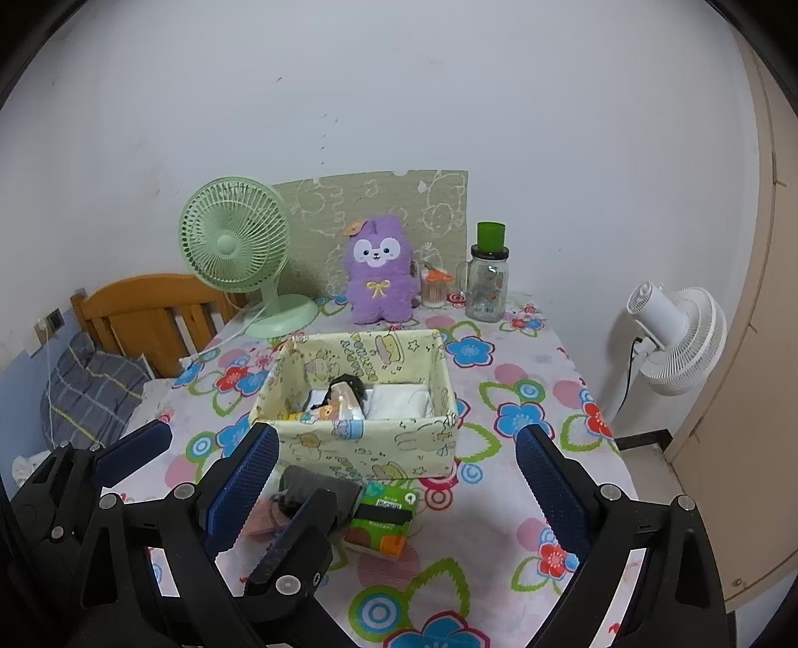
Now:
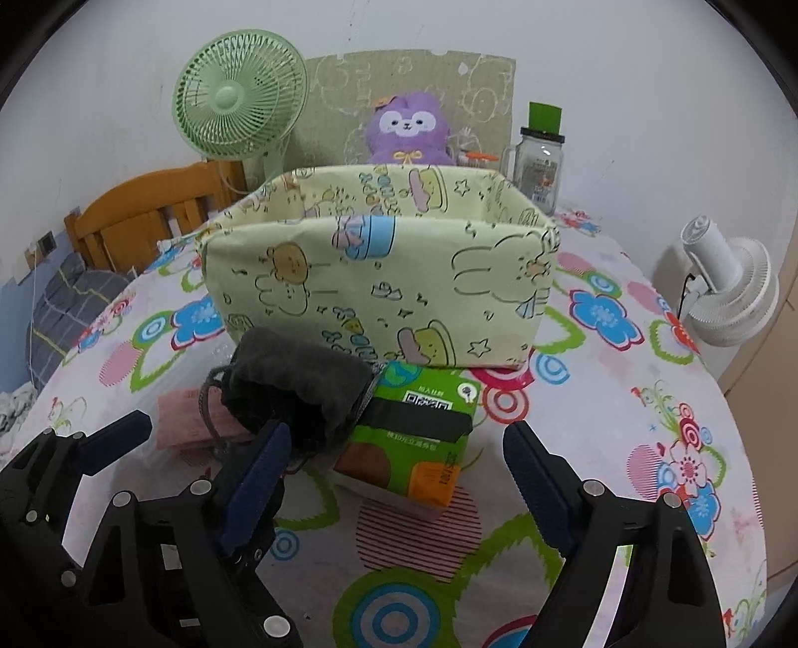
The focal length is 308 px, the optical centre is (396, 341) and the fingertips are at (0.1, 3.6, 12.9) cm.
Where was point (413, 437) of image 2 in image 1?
[381, 523]
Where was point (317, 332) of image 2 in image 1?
[327, 467]
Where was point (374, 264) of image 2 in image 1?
[355, 441]
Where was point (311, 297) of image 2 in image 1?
[322, 453]
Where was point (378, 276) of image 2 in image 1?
[357, 445]
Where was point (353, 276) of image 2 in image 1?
[344, 445]
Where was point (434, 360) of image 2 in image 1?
[394, 476]
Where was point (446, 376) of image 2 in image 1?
[399, 488]
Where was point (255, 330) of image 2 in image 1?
[293, 468]
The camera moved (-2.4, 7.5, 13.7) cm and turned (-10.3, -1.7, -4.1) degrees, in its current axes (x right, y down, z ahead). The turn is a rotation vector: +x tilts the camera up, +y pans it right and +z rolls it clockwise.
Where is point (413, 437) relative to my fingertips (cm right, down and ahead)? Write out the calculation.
Match in image 1: (381, 523)
Lens distortion: too large to triangulate
Depth ≈ 13.3 cm
Right of the camera ≈ 0.7 cm
Down from the camera ≈ 4.3 cm
Offset = (right, down, depth) − fingertips = (0.7, 4.3, 13.3) − (0.1, 3.6, 12.9) = (0.6, 0.7, 0.4) cm
Is that point where the fingertips would close? yes
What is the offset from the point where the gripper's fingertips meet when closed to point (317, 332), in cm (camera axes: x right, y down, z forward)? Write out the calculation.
Match in image 1: (327, 467)
Lens distortion: too large to triangulate
Depth ≈ 17.5 cm
Right of the camera = (x − centre x) × depth ÷ focal length = (317 − 396) × 17.5 ÷ 308 = -4.5 cm
Down from the camera = (y − centre y) × depth ÷ focal length = (332 − 341) × 17.5 ÷ 308 = -0.5 cm
Offset = (right, down, depth) − fingertips = (-4.5, -0.5, 17.5) − (0.1, 3.6, 12.9) = (-4.6, -4.1, 4.6) cm
Is that point where the fingertips would close? no
